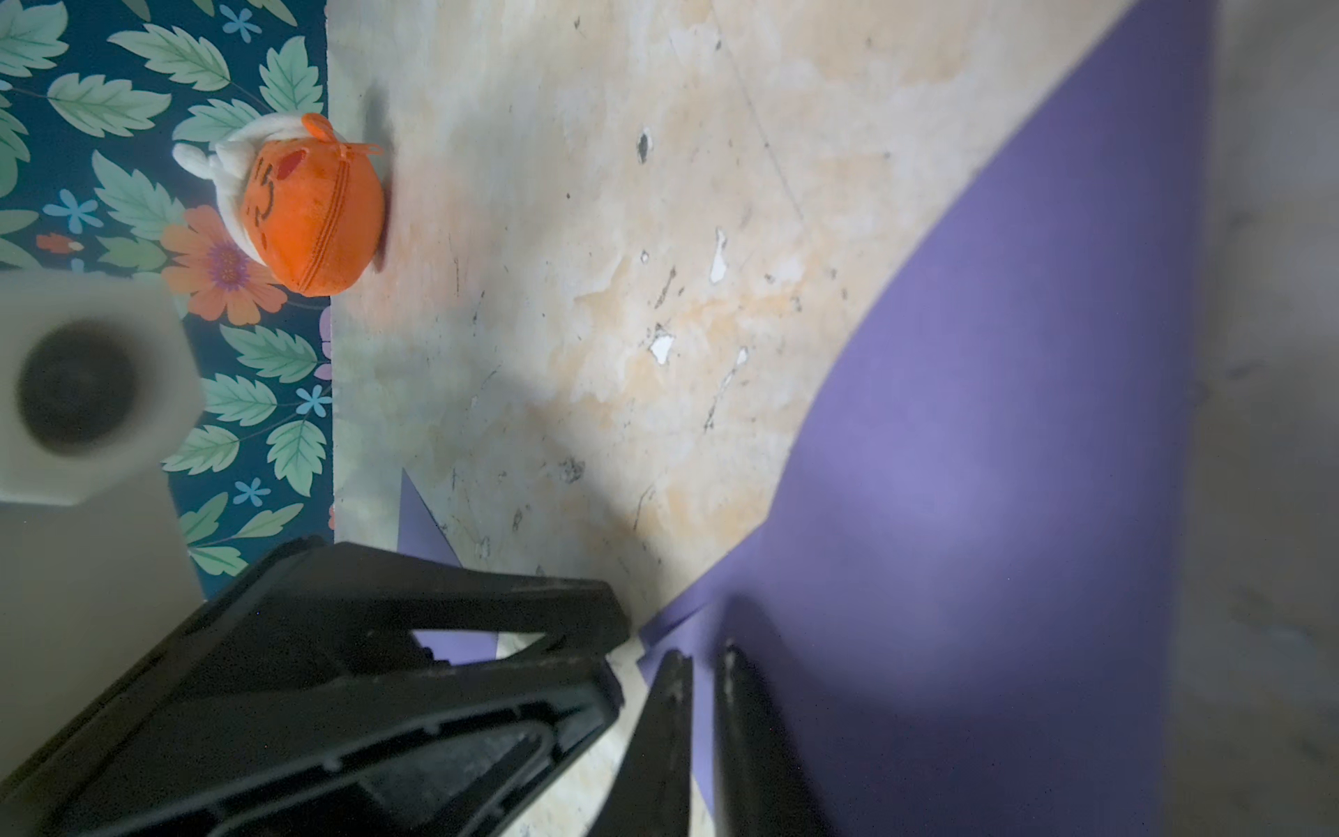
Prompt: Does a 2 in opening suffice to grasp the orange plush toy at (295, 181) across its width? (Y/N)
Response: N.

Prompt: How far away does the orange plush toy at (295, 181) sit from the point where this was shot? Answer in a sentence.
Response: The camera is 9.2 in from the orange plush toy at (295, 181).

Prompt: What's the distance to the purple paper at (946, 591) from the camera position? Tell me briefly.
Response: Maybe 2.6 in.

Prompt: I need the actual distance from the purple paper at (946, 591) to the orange plush toy at (295, 181), not the on-screen one. Tell me briefly.
Response: Roughly 12.4 in.

